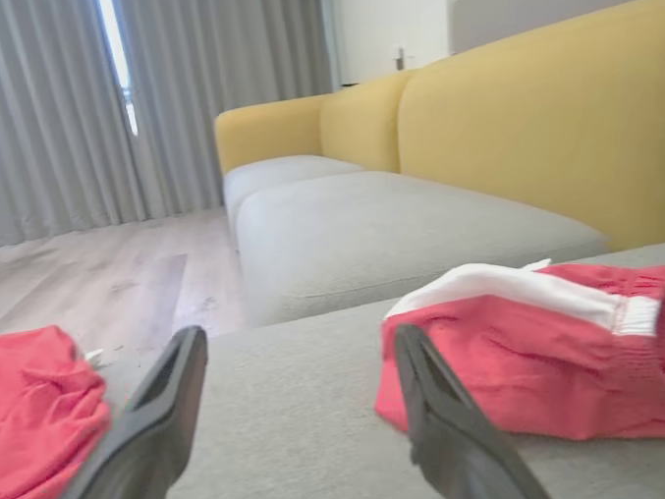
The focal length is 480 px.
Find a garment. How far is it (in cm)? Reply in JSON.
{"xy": [575, 343], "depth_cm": 22.9}
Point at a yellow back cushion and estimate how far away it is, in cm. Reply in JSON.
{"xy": [360, 110], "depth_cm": 200.6}
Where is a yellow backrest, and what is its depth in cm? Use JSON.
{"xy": [639, 117], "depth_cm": 70.5}
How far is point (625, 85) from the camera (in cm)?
72.4
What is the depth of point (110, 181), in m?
3.549
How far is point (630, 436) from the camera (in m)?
0.247
